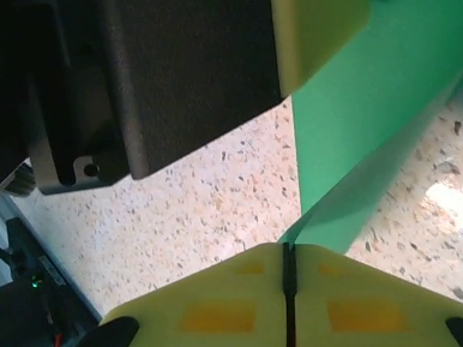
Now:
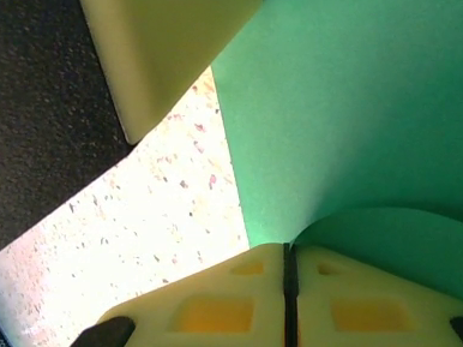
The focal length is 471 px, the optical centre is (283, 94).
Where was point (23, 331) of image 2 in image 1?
[68, 238]
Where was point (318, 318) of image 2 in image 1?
on the gripper
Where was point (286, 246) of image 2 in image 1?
on the gripper
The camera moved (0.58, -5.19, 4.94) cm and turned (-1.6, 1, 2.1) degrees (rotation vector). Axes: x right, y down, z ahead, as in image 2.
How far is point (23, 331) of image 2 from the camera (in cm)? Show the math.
In image 1: (68, 238)
Lens distortion: small
Corrected for the turn = (68, 238) rotated by (1.6, -1, -2.1) degrees = (65, 233)
Disparity in y = 233 − 331 = -98 px
Pixels from centre = 233 − 94 = 139 px
Depth = (focal length × move down − pixels from centre × move ahead) / disparity = (471 × (-5.19) − 139 × 4.94) / (-98) = (-2444.49 − 686.66) / (-98) = -3131.15 / (-98) = 32.0 cm
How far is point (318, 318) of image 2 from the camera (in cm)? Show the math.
In image 1: it moves with the camera, so can't triangulate
Estimated depth ≈ 6.3 cm
